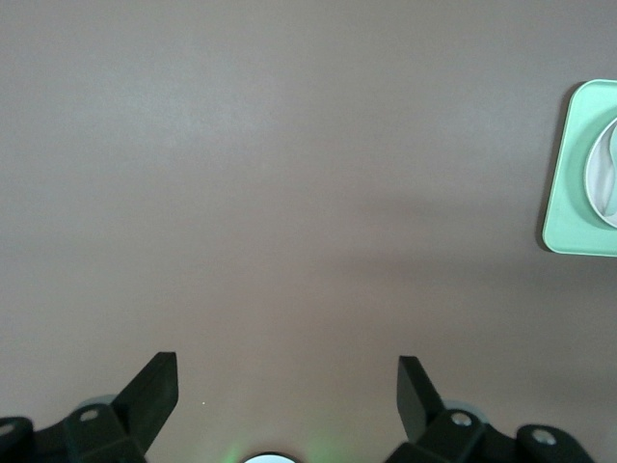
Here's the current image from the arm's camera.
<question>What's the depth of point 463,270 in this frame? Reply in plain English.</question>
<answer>Approximately 24.3 inches.</answer>
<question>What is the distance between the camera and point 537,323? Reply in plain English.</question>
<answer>The camera is 25.1 inches from point 537,323.</answer>
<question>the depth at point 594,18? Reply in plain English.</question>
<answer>Its depth is about 21.2 inches.</answer>
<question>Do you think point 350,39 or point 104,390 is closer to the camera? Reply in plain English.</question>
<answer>Point 350,39, by the look of it.</answer>
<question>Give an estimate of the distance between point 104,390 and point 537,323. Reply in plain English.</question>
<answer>About 30.2 inches apart.</answer>
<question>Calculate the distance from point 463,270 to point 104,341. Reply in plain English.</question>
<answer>Straight line: 24.4 inches.</answer>
